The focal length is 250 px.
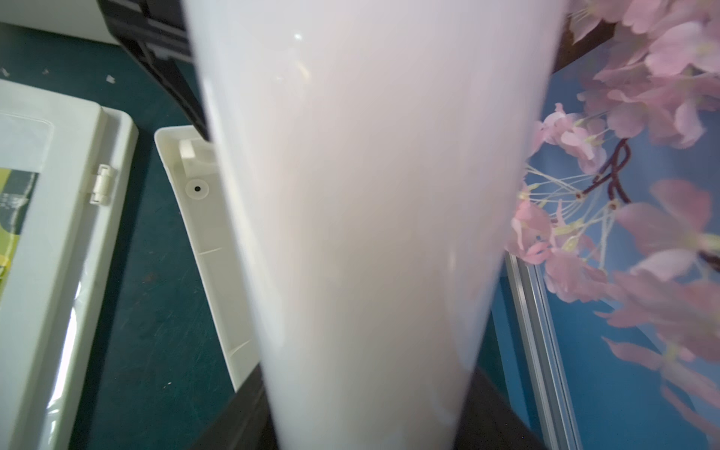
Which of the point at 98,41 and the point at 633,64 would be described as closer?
the point at 633,64

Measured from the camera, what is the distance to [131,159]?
0.713ft

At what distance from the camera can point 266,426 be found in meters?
0.065

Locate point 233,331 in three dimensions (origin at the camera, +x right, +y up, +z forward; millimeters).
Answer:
(-115, -100, 231)

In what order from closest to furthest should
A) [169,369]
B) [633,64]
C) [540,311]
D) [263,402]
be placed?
[263,402] → [633,64] → [169,369] → [540,311]

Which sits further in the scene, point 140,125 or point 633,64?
point 140,125

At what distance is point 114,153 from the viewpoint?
19.9 centimetres

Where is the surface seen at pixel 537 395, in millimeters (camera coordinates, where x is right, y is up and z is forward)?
(243, -230, 343)

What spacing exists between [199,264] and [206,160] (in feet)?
0.286

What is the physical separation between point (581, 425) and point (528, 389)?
59 millimetres

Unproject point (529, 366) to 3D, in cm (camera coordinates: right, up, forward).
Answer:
(24.1, -20.1, 35.7)

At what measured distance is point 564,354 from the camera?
0.342 meters

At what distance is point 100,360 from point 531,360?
0.473 m

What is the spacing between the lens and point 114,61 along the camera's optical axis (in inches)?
9.02

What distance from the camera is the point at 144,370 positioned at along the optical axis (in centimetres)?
20.0

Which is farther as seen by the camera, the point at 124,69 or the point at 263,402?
the point at 124,69

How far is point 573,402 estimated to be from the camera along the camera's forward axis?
1.085ft

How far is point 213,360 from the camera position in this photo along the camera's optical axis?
223 mm

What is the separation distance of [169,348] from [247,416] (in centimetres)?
20.4

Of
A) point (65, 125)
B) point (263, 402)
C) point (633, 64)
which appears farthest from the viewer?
point (65, 125)

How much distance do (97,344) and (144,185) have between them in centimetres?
12.0

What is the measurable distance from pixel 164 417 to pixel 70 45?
0.991 feet

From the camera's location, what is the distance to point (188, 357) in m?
0.215
